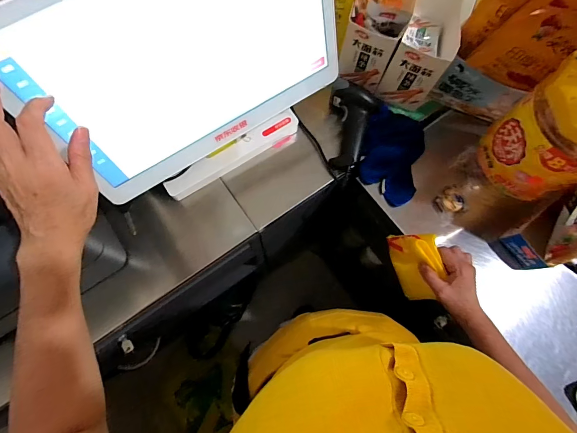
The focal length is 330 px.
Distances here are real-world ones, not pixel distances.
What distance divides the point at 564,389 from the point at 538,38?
0.516 m

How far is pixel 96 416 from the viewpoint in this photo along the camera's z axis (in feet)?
1.070

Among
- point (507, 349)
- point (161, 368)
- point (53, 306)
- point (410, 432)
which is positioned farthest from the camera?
point (161, 368)

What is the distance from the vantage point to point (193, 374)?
3.753 ft

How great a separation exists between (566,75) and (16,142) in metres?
0.556

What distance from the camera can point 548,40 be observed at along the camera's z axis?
421 mm

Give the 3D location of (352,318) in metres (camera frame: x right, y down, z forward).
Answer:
(0.090, 0.142, 0.456)

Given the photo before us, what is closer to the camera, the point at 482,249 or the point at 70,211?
the point at 70,211

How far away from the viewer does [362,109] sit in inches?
22.27

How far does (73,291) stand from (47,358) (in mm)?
61

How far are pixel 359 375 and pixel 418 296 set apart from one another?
32.3cm

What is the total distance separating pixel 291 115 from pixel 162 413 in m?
1.036

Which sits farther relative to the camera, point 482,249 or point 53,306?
point 482,249

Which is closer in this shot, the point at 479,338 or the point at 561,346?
the point at 479,338

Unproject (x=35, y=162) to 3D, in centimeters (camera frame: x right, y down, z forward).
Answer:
(-20.9, -4.5, 27.1)

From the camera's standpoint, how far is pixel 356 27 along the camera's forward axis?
1.653 feet

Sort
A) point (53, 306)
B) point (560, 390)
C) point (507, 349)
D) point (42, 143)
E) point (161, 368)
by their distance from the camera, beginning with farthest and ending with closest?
point (161, 368)
point (560, 390)
point (507, 349)
point (53, 306)
point (42, 143)

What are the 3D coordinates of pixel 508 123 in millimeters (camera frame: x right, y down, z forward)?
(307, -129, 453)

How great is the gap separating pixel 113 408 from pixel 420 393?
1056 millimetres

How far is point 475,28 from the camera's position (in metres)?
0.500

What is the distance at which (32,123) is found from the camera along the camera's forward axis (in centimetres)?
26.6

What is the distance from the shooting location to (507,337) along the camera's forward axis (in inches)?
21.06

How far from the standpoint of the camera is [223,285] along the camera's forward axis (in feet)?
2.882
